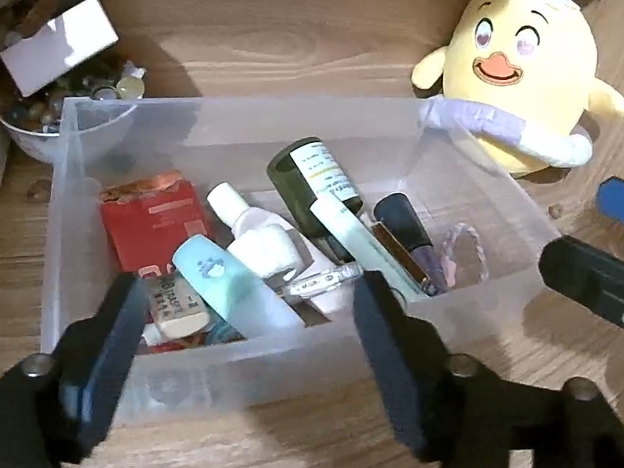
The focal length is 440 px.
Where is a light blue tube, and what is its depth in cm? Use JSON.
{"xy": [223, 279], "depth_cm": 19.6}
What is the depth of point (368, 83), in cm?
42.7
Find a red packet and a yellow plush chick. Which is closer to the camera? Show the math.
Red packet: pixel (153, 218), depth ≈ 23.5 cm
Yellow plush chick: pixel (521, 66), depth ≈ 30.2 cm
Comparison: 23.5 < 30.2
Closer to the camera: red packet
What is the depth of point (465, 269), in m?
0.258
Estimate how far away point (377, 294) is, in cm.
10.0
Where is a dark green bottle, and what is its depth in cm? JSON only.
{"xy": [315, 167], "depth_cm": 25.6}
